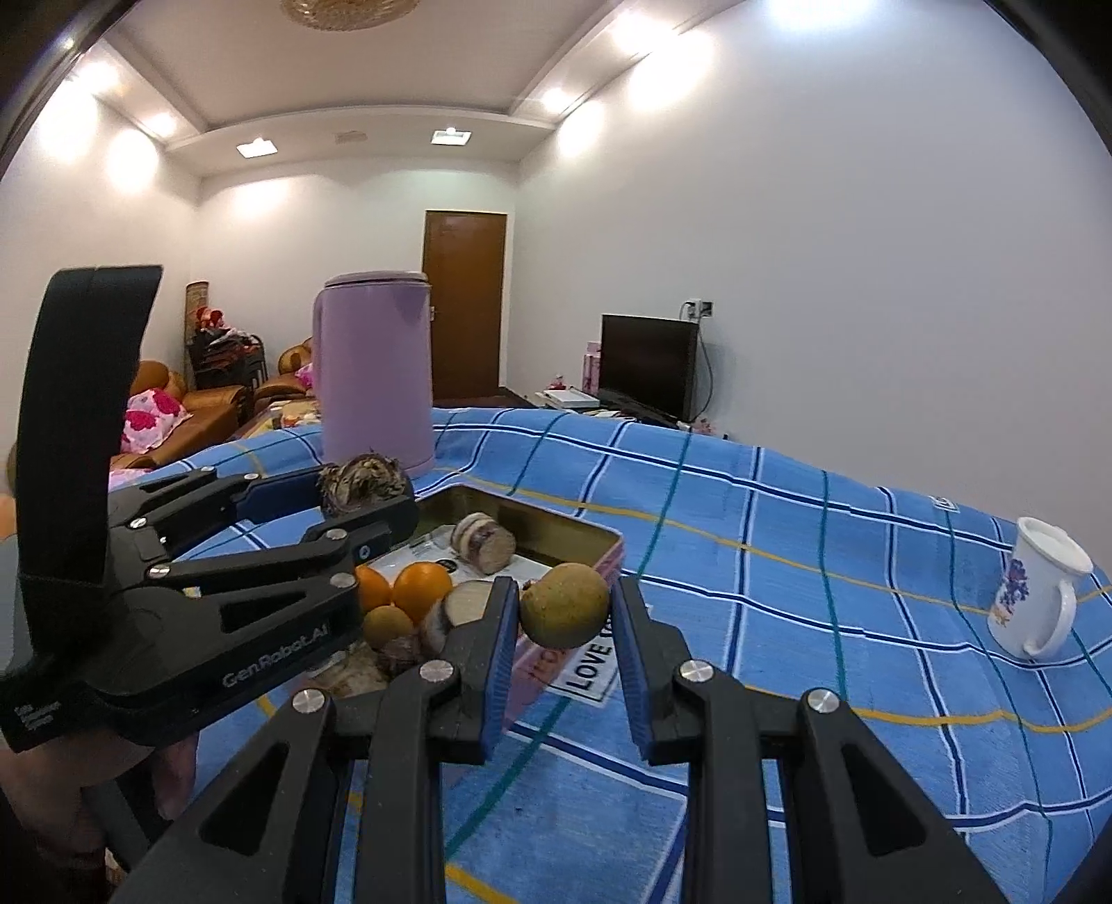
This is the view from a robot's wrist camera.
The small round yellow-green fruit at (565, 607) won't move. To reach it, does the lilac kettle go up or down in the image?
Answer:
down
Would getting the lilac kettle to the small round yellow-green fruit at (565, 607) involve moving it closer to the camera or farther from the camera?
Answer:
closer
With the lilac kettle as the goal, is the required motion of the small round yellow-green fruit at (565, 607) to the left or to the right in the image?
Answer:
left
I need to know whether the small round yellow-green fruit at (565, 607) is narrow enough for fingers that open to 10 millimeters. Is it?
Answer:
nope
